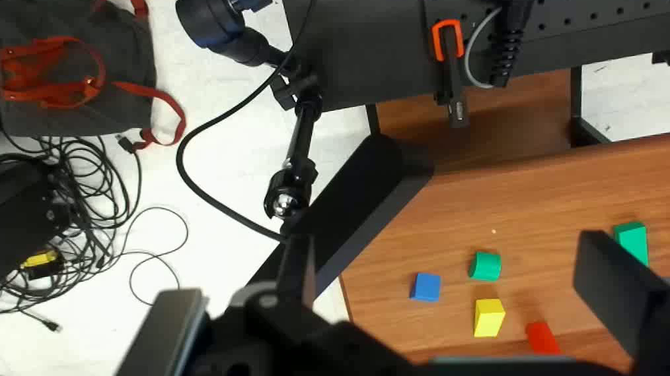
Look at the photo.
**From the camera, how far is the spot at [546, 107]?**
About 121.7 cm.

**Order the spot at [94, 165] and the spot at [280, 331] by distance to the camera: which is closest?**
The spot at [280, 331].

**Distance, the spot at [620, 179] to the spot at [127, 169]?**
About 131.6 cm.

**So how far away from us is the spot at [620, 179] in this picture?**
About 52.0 cm.

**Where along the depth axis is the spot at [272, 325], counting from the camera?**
About 10.4 cm.

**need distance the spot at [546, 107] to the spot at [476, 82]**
About 80.8 cm.

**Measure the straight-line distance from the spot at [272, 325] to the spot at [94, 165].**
About 151.4 cm.

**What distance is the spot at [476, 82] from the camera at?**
About 51.7 cm.

